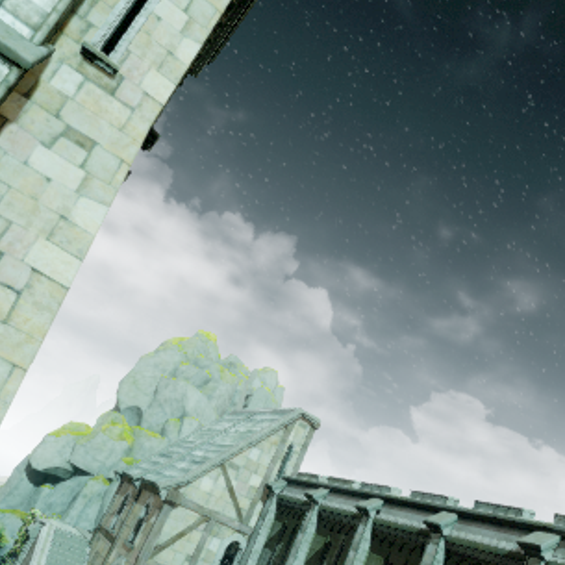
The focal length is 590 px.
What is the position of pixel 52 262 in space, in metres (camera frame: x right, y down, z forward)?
(-2.67, -0.19, 7.18)

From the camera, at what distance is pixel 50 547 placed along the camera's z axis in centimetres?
2915

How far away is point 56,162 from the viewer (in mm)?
7532

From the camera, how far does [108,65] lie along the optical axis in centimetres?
809

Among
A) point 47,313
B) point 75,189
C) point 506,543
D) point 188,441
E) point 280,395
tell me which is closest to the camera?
point 47,313

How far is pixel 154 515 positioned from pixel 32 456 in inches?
659

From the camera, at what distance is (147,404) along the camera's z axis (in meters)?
43.2

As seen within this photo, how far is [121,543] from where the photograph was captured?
88.2 feet

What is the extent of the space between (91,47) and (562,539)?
14698 mm

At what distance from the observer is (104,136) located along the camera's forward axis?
26.0ft

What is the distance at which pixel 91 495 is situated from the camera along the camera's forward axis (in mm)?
36843

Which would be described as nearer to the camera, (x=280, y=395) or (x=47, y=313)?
(x=47, y=313)

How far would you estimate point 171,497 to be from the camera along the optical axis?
81.2ft

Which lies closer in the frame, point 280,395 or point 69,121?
point 69,121

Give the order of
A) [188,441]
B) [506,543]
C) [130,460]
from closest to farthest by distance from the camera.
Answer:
1. [506,543]
2. [188,441]
3. [130,460]

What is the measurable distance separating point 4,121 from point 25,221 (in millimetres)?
1218

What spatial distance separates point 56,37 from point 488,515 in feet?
50.8

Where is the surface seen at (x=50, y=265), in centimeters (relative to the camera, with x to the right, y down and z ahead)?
(-268, -15, 715)

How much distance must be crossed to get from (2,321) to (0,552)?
36.1m

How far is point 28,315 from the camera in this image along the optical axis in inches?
271

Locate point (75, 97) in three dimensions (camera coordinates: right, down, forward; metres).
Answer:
(-2.57, -2.26, 7.88)

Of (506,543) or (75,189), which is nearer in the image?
(75,189)

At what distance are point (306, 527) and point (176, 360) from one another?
24.7 metres
